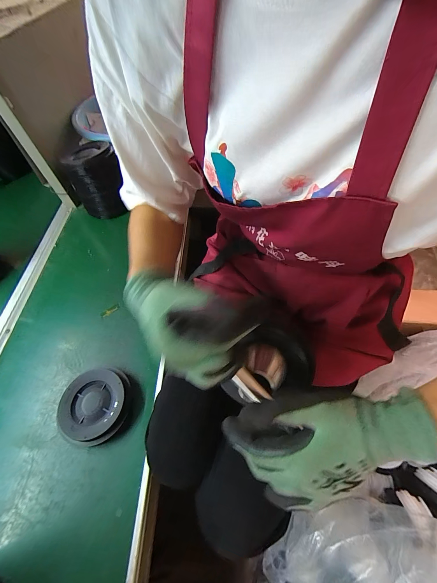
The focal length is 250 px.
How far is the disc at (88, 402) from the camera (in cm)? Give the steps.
Endpoints: (93, 369), (93, 446)
Real size: about 13.1 cm
Size in pixels = 446 - 369 = 77 px
Distance = focal length * real size / size in pixels = 250 * 13.1 / 77 = 42.5 cm
